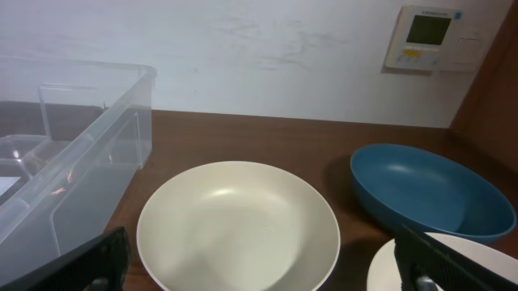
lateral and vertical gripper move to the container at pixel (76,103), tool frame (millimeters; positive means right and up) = -290, -42
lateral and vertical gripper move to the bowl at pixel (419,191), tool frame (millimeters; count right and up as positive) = 260, -171
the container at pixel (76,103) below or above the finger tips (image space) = above
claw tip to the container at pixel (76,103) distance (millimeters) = 441
